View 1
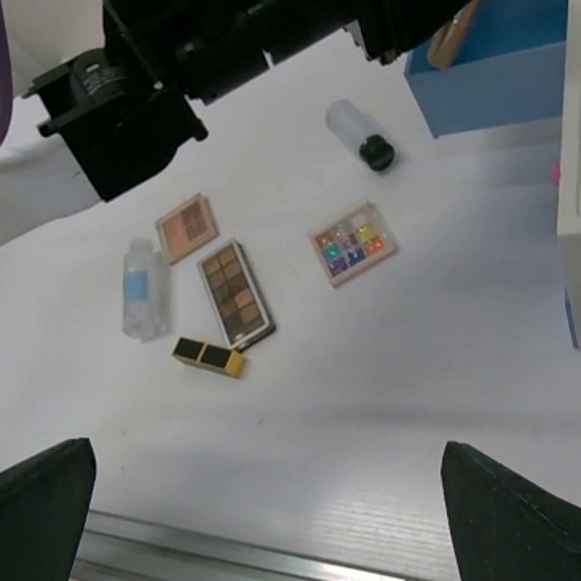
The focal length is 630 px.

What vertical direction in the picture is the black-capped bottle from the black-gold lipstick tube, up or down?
Up.
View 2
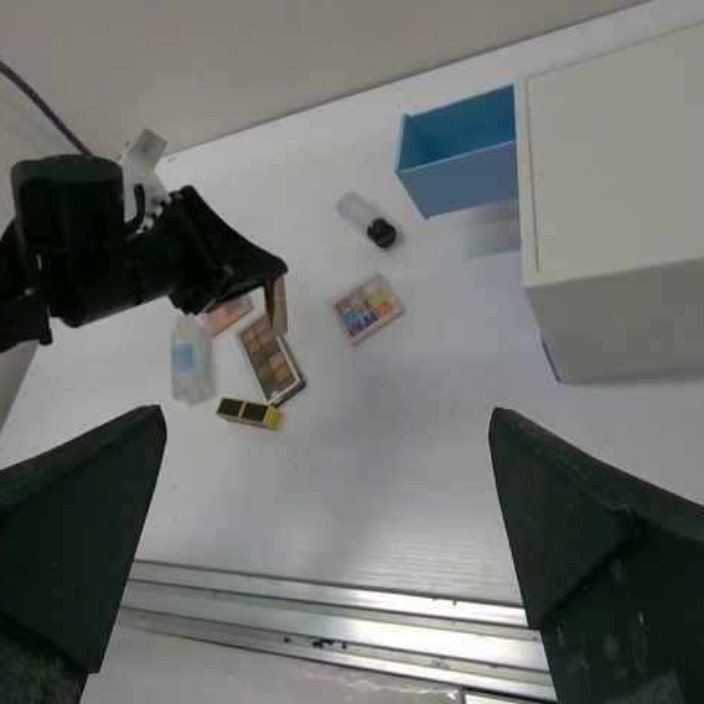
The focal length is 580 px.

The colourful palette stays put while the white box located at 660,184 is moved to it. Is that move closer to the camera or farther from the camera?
Farther.
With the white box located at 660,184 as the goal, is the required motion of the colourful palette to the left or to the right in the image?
Right.
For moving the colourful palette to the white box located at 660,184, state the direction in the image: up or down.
Up.
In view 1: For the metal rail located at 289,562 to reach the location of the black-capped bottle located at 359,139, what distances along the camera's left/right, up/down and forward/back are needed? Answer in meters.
Right by 0.071 m; up by 0.393 m; forward by 0.103 m.
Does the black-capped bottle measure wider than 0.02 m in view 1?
Yes.
